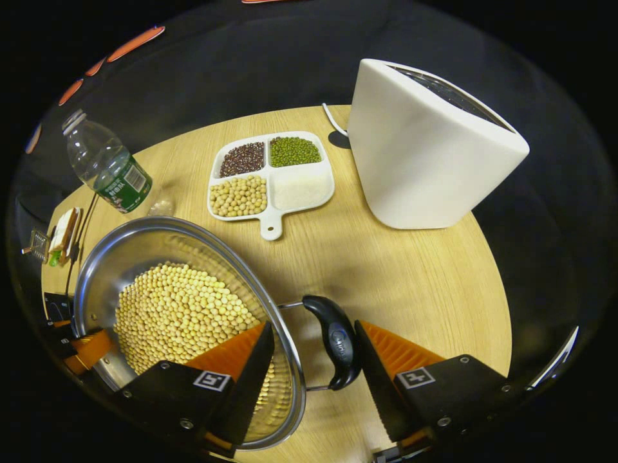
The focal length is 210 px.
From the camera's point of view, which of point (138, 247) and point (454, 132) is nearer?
point (454, 132)

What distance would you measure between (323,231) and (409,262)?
100mm

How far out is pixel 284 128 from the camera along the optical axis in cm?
32.5

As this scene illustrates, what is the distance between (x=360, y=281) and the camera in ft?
0.616

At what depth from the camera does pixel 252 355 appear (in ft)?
0.305

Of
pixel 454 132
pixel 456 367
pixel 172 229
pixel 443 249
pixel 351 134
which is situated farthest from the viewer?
pixel 351 134

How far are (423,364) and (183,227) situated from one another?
0.638 ft

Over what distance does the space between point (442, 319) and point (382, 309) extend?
72mm

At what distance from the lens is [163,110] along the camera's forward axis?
0.280 meters

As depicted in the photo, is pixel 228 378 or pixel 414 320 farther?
pixel 414 320

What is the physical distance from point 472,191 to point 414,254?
0.098m

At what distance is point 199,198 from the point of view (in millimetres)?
246

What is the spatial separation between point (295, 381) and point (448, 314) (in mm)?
168

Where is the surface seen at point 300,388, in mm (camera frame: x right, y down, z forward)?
(-5, 112, 94)

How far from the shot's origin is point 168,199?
230 millimetres

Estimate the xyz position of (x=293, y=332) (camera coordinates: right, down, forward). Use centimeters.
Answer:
(-1.5, 10.4, 16.8)

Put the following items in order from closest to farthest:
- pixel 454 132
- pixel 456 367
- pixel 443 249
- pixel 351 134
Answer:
pixel 456 367 < pixel 454 132 < pixel 443 249 < pixel 351 134

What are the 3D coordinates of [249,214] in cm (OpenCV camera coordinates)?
(-6.2, -2.0, 20.9)

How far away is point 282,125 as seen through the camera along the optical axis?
1.090ft

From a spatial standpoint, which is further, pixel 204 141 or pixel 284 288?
pixel 204 141

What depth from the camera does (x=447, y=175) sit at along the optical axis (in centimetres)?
12.5

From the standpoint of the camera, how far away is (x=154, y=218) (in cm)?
14.9

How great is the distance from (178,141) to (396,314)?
0.497 metres
